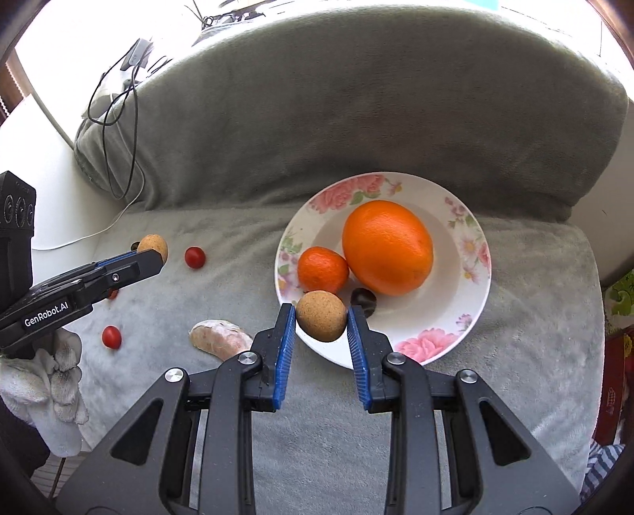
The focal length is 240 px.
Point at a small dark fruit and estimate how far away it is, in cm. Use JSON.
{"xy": [361, 297], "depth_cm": 18.2}
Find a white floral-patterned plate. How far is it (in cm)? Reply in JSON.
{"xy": [426, 322], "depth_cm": 16.6}
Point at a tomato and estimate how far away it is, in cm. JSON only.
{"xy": [194, 254], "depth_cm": 25.4}
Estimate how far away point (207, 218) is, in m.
0.299
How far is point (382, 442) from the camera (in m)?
0.138
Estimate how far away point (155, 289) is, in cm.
26.8
